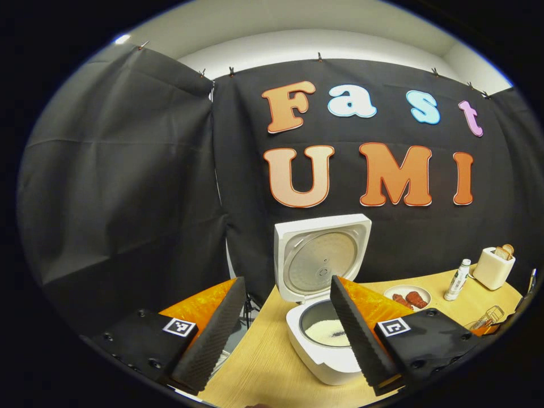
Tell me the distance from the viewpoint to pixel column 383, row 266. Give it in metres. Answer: Close to 0.704 metres.
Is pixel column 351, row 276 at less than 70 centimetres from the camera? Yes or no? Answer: yes
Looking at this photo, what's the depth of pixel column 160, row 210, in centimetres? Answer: Depth: 59.2 centimetres.
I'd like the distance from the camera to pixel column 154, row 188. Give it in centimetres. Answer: Pixel column 154, row 188 sits about 57.2 centimetres away.
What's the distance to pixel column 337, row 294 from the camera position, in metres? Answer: Depth: 0.119 metres.
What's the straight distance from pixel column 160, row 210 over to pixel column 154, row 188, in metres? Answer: Looks like 0.093 metres.
